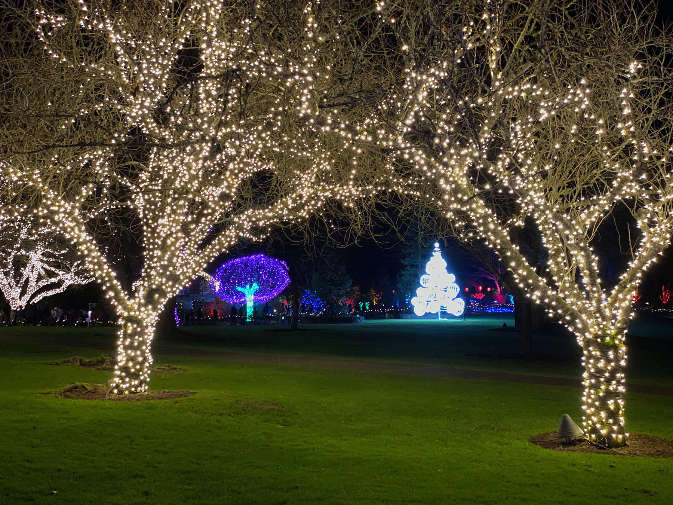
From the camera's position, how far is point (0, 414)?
31.4 feet

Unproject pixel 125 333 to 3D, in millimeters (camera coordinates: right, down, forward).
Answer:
(-4036, 1538, 12062)

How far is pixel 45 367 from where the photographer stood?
16453mm

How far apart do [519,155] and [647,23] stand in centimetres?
241

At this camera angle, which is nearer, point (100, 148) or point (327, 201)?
point (100, 148)

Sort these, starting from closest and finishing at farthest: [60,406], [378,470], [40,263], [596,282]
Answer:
1. [378,470]
2. [596,282]
3. [60,406]
4. [40,263]

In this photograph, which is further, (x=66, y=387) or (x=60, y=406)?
(x=66, y=387)

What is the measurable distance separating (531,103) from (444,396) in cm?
679

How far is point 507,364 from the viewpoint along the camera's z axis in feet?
69.1

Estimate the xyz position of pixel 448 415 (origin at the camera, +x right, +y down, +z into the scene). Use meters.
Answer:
(1.92, 2.79, 10.80)

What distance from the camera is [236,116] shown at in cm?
1148

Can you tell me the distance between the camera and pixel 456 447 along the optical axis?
8.53m

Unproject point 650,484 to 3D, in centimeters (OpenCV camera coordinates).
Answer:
(341, 252, 688)

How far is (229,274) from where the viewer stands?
46.5m

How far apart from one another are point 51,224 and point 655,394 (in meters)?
13.2

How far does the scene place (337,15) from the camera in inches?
314

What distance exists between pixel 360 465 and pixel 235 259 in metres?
38.8

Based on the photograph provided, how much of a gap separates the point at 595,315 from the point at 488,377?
8.34 metres

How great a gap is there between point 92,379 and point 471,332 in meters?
29.2

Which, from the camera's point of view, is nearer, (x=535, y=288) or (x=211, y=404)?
(x=535, y=288)

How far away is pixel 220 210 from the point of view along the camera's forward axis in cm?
1276

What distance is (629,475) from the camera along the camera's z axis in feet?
23.6

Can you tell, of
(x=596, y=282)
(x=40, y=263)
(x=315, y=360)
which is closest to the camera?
(x=596, y=282)
